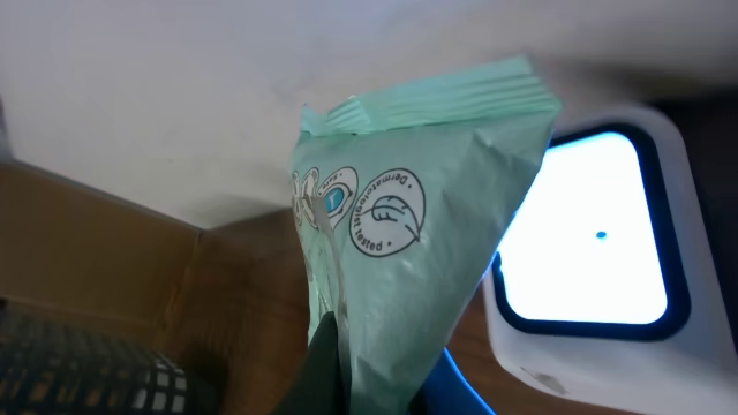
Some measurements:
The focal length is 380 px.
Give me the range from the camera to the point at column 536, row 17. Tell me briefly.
About 19.0 centimeters.
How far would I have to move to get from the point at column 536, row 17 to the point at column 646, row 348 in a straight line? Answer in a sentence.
They're about 15.9 centimeters apart.
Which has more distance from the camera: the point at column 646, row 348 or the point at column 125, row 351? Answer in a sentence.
The more distant is the point at column 125, row 351.
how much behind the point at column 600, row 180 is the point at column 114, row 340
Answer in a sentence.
It's 34.9 centimeters farther away.
